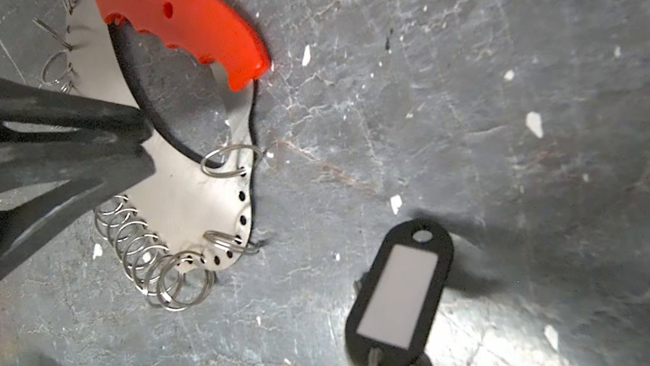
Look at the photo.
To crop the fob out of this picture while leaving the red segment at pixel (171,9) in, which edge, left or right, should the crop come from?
Right.
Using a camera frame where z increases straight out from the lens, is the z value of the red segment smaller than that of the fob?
No.
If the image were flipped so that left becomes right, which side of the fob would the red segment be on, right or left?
Right.
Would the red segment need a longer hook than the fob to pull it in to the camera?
Yes.
